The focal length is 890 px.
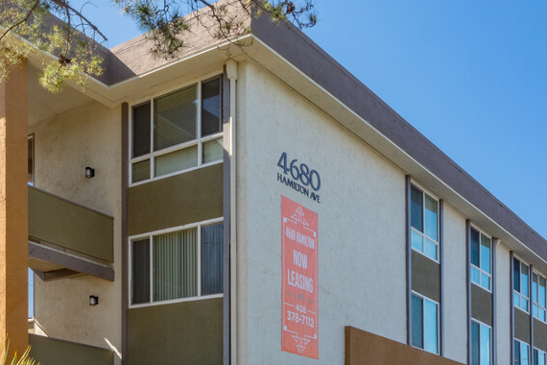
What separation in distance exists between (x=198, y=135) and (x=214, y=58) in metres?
1.74

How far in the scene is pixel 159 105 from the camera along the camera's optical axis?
19.2m

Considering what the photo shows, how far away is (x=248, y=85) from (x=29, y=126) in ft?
22.4

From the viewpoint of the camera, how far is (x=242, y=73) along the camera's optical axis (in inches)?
693

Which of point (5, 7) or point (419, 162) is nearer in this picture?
point (5, 7)

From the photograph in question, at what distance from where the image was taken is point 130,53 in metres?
18.9

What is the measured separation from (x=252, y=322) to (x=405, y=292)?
7293 millimetres

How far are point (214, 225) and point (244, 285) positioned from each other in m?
1.60

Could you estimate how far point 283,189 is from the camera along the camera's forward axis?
1832 centimetres

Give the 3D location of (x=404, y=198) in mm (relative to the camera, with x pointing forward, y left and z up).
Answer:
(23760, -3526, -427)

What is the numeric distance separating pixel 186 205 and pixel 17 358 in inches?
181

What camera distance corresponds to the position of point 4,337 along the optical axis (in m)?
15.5

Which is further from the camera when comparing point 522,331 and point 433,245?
point 522,331

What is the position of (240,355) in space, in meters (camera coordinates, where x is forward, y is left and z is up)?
(16.41, 0.62, -3.23)

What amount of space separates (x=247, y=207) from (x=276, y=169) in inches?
58.6

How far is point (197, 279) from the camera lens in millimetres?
17705

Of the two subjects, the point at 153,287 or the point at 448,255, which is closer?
the point at 153,287

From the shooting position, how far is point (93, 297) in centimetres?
1930

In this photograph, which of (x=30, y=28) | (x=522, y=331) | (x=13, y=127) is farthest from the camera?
(x=522, y=331)

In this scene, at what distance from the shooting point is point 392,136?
2214 cm

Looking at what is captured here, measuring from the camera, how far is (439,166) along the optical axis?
973 inches

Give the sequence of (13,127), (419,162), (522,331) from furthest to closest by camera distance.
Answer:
(522,331) → (419,162) → (13,127)

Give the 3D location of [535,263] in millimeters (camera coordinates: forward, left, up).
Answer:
(33482, -10005, -3096)
